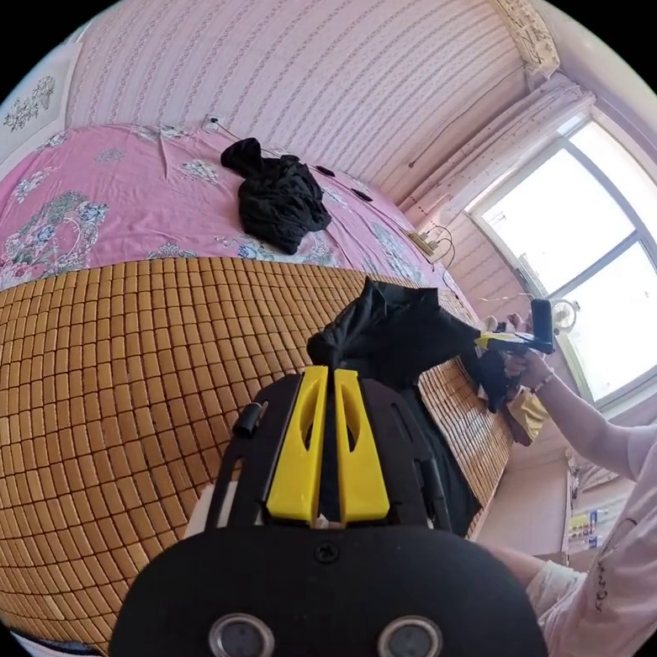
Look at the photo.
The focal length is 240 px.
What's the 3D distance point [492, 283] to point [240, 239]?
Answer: Somewhere around 1781 millimetres.
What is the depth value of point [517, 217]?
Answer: The camera is 1467 millimetres from point [517, 217].
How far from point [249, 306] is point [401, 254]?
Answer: approx 829 millimetres
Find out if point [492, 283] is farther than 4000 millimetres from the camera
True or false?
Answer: false
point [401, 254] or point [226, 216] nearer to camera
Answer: Should be point [226, 216].
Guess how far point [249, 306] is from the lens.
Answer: That's 410 millimetres.
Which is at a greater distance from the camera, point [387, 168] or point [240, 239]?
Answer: I think point [387, 168].
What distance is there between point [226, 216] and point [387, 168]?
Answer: Approximately 1505 millimetres.
